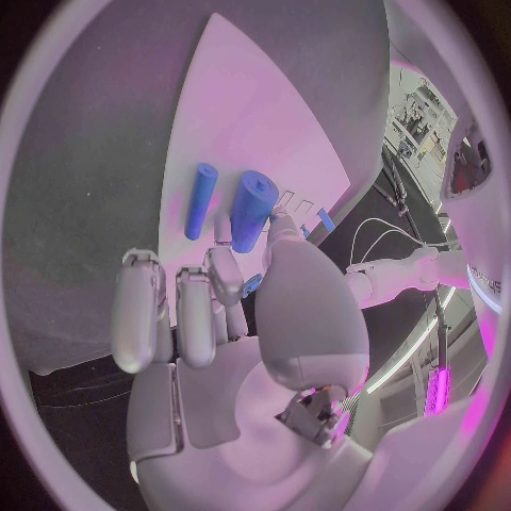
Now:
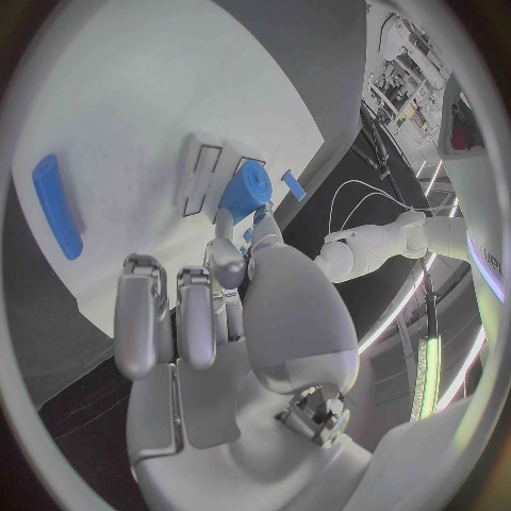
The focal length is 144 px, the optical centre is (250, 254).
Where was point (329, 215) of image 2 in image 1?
[351, 249]
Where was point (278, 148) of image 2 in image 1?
[318, 190]
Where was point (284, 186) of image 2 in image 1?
[318, 219]
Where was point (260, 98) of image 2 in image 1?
[315, 158]
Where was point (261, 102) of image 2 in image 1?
[315, 161]
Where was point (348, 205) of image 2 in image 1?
[368, 240]
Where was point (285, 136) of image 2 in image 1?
[324, 182]
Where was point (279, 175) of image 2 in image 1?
[315, 209]
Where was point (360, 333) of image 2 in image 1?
[373, 369]
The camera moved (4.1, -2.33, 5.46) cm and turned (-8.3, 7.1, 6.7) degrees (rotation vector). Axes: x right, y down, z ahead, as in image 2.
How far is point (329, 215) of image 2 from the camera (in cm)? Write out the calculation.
Match in image 1: (351, 249)
Lens distortion: too large to triangulate
Depth by eye ≈ 65.2 cm
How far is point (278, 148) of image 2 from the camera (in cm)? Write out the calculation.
Match in image 1: (318, 190)
Lens distortion: too large to triangulate
Depth by eye ≈ 15.8 cm
